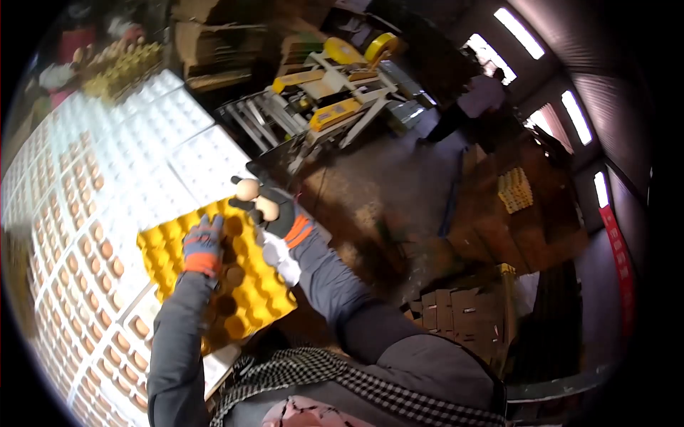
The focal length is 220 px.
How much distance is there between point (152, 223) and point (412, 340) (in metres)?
0.577

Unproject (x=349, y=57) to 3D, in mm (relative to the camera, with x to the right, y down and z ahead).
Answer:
(101, -861, 1045)

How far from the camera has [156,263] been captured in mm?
340

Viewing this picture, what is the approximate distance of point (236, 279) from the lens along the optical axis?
1.350ft

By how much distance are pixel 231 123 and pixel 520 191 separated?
2.271 meters

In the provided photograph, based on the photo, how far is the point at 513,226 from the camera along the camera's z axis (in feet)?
4.876

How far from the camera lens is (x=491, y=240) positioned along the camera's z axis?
61.74 inches

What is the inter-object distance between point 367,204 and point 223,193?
1.409m

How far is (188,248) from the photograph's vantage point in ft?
1.069

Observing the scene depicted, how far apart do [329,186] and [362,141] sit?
1.845 ft

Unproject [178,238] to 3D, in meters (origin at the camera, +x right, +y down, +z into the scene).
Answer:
(-0.344, 0.072, 0.396)

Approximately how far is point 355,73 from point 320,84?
0.196m

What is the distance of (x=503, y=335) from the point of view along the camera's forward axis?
79.3 centimetres

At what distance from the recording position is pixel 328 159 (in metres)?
1.816

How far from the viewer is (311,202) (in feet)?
4.860

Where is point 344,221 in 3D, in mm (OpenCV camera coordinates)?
(89, 110, 1621)

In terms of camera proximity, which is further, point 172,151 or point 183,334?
point 172,151

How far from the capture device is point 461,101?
2219 mm

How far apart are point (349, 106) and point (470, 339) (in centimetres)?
153.4
